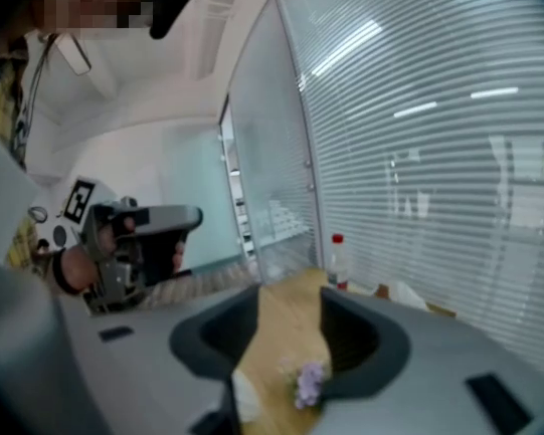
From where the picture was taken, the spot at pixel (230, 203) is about 2.4 m away.
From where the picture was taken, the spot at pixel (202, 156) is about 2.2 m away.
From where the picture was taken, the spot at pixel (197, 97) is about 2.1 m away.
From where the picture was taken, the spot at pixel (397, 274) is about 0.3 m away.
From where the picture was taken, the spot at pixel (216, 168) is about 2.3 m away.
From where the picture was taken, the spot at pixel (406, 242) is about 0.3 m away.
